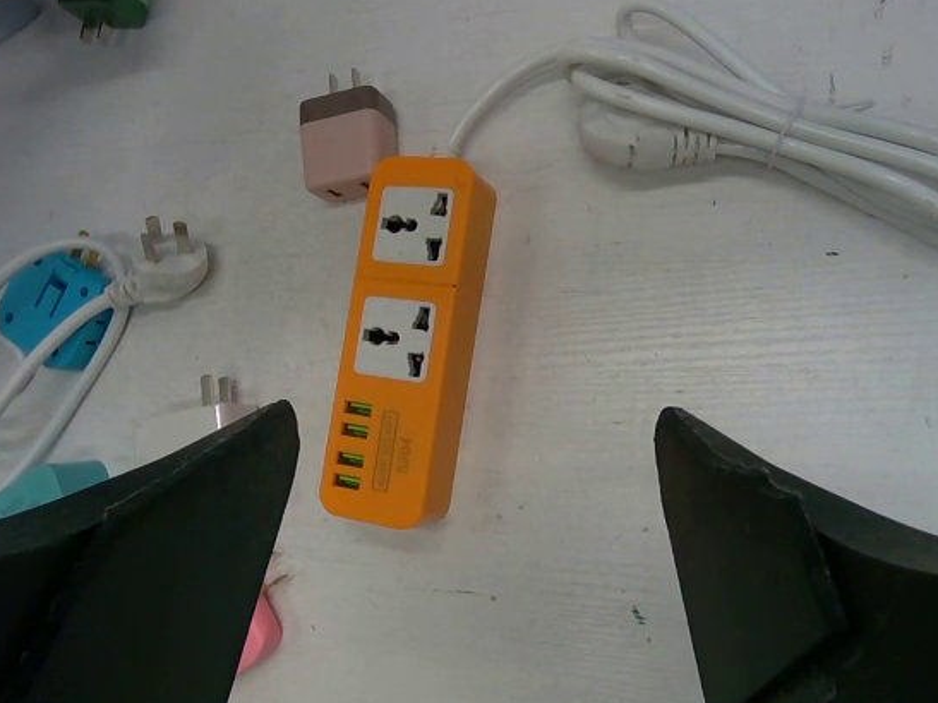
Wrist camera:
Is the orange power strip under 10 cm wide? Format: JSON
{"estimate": true}
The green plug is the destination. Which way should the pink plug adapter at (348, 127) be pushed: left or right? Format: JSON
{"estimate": "left"}
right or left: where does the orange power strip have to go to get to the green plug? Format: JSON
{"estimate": "left"}
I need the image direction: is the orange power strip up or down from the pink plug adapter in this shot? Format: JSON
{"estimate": "down"}
